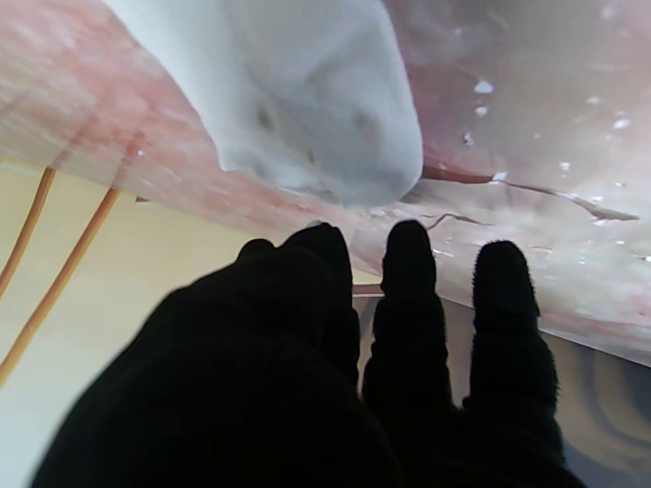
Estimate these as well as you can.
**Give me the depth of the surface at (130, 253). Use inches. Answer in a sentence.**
The depth of the surface at (130, 253) is 13.4 in.

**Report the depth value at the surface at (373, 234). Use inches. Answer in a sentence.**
Measured from the camera, the surface at (373, 234) is 9.2 in away.

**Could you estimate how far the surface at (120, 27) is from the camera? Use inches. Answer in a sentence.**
The surface at (120, 27) has a depth from the camera of 4.5 in.

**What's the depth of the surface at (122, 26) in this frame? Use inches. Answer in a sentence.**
The depth of the surface at (122, 26) is 4.4 in.

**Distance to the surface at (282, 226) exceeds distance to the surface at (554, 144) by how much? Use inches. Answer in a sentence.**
The surface at (282, 226) is more remote from the camera than the surface at (554, 144) by 6.5 in.

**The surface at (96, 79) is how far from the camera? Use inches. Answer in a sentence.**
The range from the camera to the surface at (96, 79) is 5.9 in.

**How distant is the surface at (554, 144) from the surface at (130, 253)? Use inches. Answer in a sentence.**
The actual distance between the surface at (130, 253) and the surface at (554, 144) is close to 13.4 in.

